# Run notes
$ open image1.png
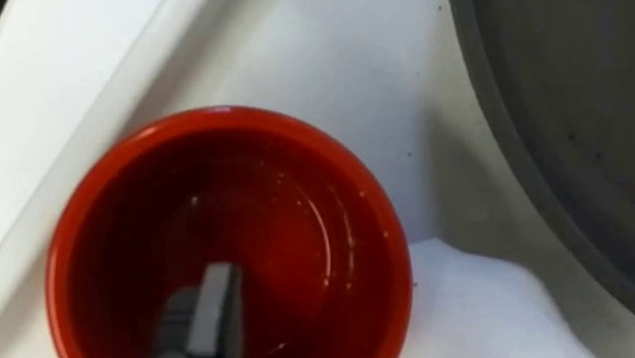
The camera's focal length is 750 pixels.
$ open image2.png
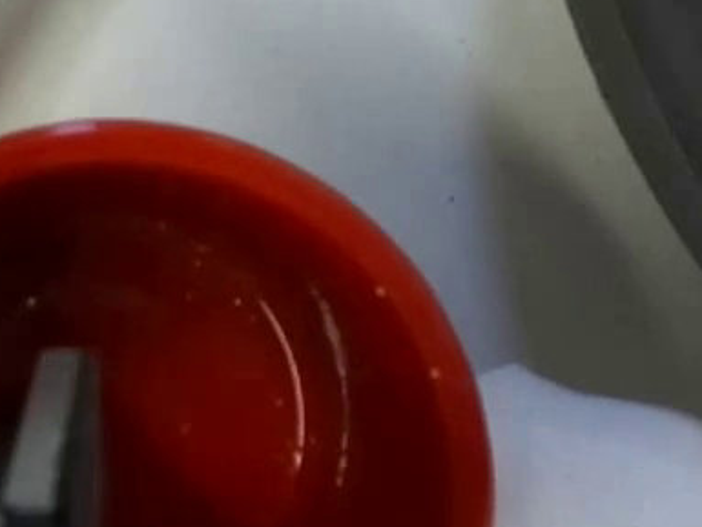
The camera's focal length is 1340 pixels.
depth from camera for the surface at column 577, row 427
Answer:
21.2 cm
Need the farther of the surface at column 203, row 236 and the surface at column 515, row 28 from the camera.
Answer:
the surface at column 515, row 28
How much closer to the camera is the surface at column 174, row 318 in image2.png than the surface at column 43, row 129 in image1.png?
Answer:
5.8 cm
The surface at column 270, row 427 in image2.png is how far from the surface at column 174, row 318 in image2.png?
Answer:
2.4 cm
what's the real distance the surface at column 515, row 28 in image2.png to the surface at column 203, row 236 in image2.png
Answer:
8.4 cm
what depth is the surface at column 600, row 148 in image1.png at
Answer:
27.8 cm
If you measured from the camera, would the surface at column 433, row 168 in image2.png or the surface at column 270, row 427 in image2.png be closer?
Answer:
the surface at column 270, row 427 in image2.png
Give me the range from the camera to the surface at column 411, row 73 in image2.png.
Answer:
25.0 cm
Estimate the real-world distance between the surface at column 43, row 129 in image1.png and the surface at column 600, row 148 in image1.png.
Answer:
20.2 cm
